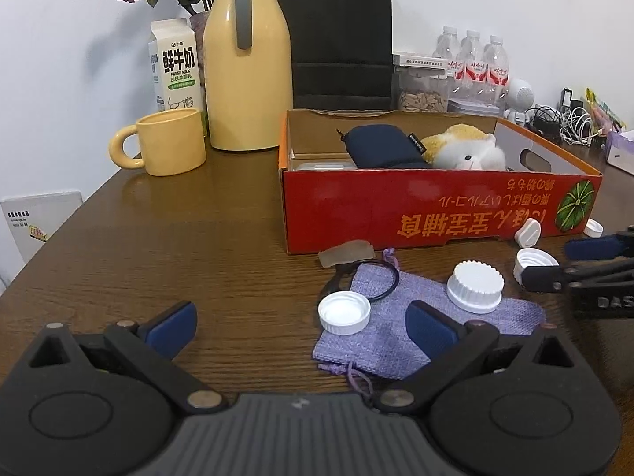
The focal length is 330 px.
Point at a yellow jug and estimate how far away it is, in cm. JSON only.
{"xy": [247, 60], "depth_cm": 41.8}
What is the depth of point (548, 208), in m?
0.24
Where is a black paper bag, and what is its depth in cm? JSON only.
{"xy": [339, 33], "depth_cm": 52.8}
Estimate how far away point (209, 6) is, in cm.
48.9
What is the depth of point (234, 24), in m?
0.39
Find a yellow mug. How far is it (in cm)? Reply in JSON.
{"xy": [167, 142], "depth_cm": 39.8}
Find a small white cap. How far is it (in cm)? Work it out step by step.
Pixel: (344, 312)
Endpoints: (318, 313), (370, 313)
Size in the image = 370 − 318 = 52 px
True size ≈ 3.0 cm
Depth = focal length × true size / size in the image = 330 × 3.0 / 52 = 19.0 cm
